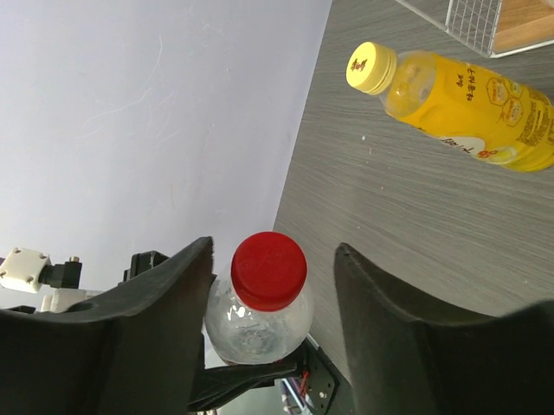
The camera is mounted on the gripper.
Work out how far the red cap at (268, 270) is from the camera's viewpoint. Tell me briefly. Its depth is about 133mm.
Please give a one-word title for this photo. Bottles
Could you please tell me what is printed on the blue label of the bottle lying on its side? The label is yellow, not blue.
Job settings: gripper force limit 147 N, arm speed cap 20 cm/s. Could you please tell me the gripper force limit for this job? The gripper force limit is 147 N.
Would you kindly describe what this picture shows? A dark gripper is positioned around a clear bottle with a red cap, while a yellow-labelled bottle lies on a grey wood-grain surface near a wire rack.
